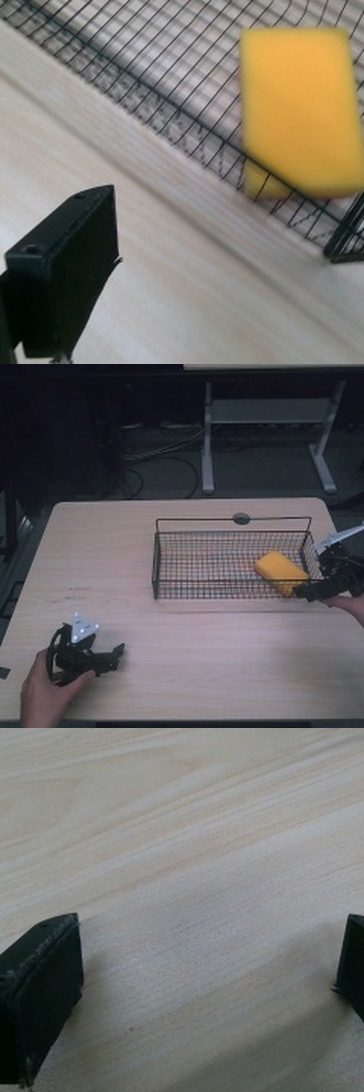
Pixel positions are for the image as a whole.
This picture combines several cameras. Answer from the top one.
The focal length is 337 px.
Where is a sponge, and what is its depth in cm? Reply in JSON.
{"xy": [302, 110], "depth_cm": 19.7}
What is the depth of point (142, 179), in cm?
22.4
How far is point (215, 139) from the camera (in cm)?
23.0
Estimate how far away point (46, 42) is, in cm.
25.2
